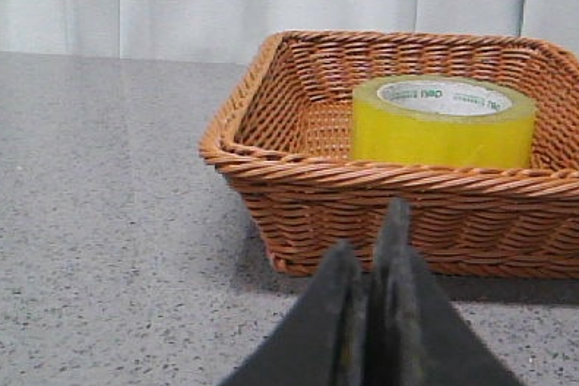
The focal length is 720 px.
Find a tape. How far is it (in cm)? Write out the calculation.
Position in the image: (430, 120)
Edges: (353, 115), (534, 125)
Size in pixels = sqrt((534 - 353)**2 + (125 - 115)**2) = 181 px
True size ~ 10.5 cm
Depth = focal length * true size / size in pixels = 720 * 10.5 / 181 = 41.8 cm
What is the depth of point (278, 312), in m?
0.316
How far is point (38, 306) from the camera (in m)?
0.311
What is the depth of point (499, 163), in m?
0.398
